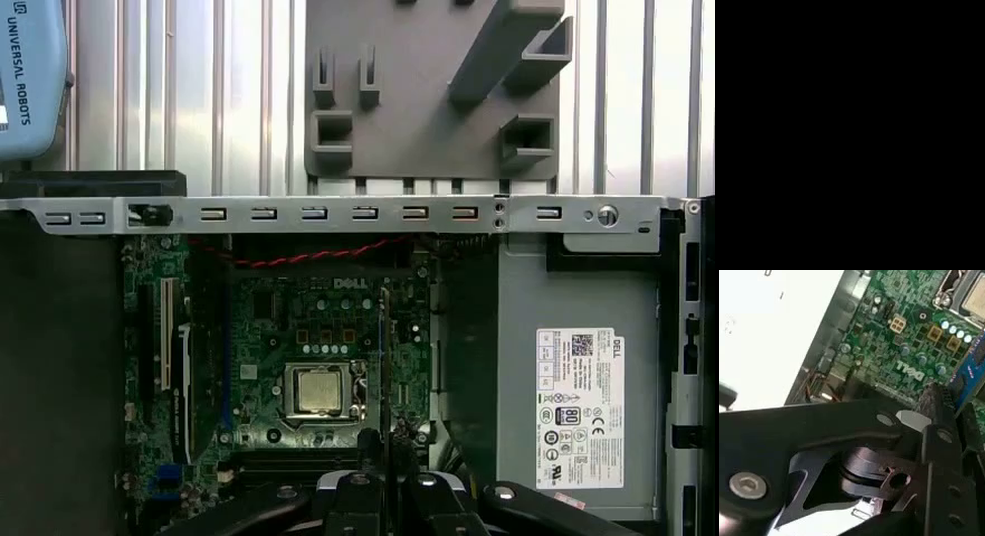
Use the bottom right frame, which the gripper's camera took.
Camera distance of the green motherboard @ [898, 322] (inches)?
12.8
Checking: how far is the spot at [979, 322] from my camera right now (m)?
0.318
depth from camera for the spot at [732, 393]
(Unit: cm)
22.1
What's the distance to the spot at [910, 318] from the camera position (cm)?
33.1
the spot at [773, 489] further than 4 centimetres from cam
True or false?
True
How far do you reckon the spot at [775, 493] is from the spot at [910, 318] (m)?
0.273
